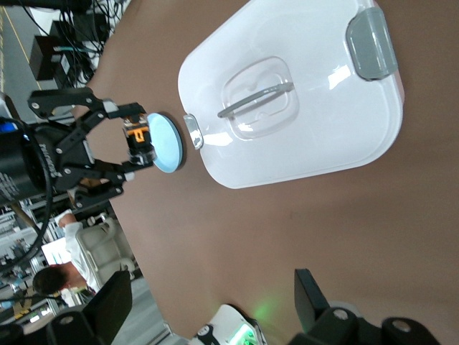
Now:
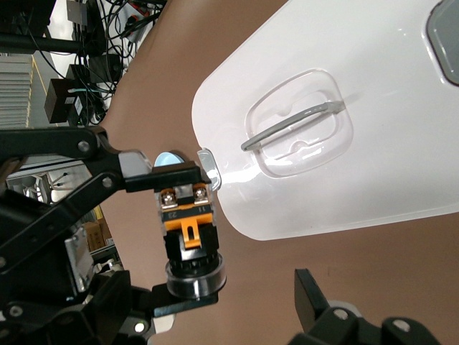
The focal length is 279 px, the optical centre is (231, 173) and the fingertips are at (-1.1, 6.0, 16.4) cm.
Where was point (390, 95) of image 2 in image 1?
[323, 81]
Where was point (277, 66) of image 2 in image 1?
[247, 50]
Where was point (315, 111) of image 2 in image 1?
[271, 90]
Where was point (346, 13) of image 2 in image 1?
[296, 14]
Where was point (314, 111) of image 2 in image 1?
[270, 90]
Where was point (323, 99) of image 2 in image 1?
[279, 80]
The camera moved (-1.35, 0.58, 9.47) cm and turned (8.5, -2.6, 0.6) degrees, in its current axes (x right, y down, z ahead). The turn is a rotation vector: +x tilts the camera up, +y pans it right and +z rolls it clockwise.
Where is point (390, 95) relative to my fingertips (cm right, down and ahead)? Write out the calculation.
In image 1: (323, 81)
Lens distortion: small
Without the rotation = (323, 81) rotated by (-8.5, 2.6, -0.6) degrees = (333, 123)
Shift in x = 333 - 390 = -57 px
Pixels from centre = 333 - 231 = 102 px
Depth = (focal length · move right - pixels from centre · move ahead) / shift = (279 · (-1.35) - 102 · 9.47) / (-57) = (-376.65 - 965.94) / (-57) = -1342.59 / (-57) = 23.6 cm
Right of the camera ≈ 13.7 cm
Down from the camera ≈ -6.6 cm
Offset = (right, down, depth) - fingertips = (13.7, -6.6, 23.6) - (-1.1, 6.0, 16.4) = (14.8, -12.6, 7.2) cm
Between the fingers? no
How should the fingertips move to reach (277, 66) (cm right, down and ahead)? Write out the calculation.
In image 1: (247, 50)
Lens distortion: small
Without the rotation = (247, 50) rotated by (-8.5, 2.6, -0.6) degrees = (258, 96)
Shift in y = 96 - 66 = 30 px
Pixels from centre = 96 - 173 = -77 px
Depth = (focal length · move down - pixels from centre · move ahead) / shift = (279 · 0.58 - (-77) · 9.47) / 30 = (161.82 - (-729.19)) / 30 = 891.01 / 30 = 29.7 cm
Right of the camera ≈ 5.0 cm
Down from the camera ≈ -11.5 cm
Offset = (right, down, depth) - fingertips = (5.0, -11.5, 29.7) - (-1.1, 6.0, 16.4) = (6.1, -17.5, 13.3) cm
Between the fingers? no
